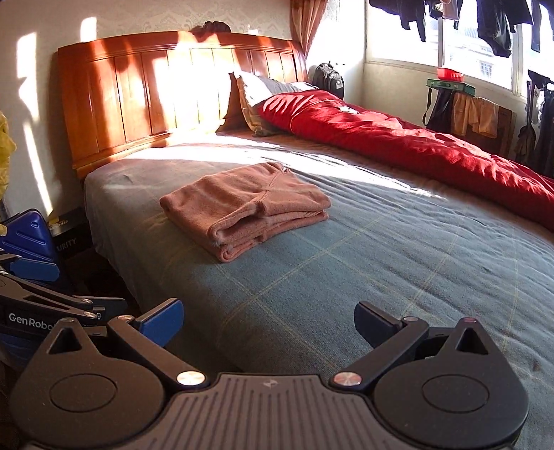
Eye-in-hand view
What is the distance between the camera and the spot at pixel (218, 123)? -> 1249 mm
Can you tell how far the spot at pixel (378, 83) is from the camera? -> 2296 mm
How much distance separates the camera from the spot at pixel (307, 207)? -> 463 mm
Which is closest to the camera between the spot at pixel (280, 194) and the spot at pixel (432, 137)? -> the spot at pixel (280, 194)
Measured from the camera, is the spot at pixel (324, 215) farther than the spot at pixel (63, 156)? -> no
